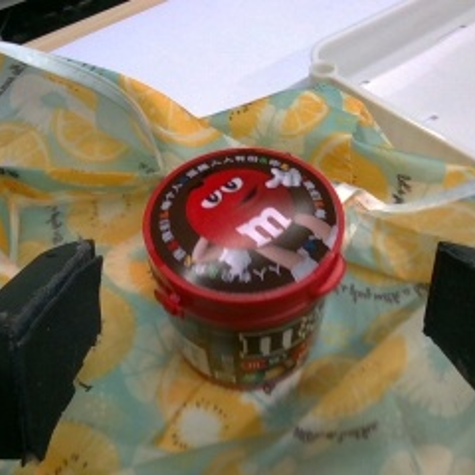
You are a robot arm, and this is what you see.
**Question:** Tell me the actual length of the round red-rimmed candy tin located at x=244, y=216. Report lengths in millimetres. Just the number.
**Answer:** 91

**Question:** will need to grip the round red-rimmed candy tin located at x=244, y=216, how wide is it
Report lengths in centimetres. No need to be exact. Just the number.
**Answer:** 6

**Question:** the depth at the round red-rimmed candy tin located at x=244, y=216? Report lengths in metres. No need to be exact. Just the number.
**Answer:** 0.13

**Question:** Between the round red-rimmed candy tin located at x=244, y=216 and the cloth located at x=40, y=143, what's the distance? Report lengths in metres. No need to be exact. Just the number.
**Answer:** 0.14

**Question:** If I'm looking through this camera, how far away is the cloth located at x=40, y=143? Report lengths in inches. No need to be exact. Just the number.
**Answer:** 9

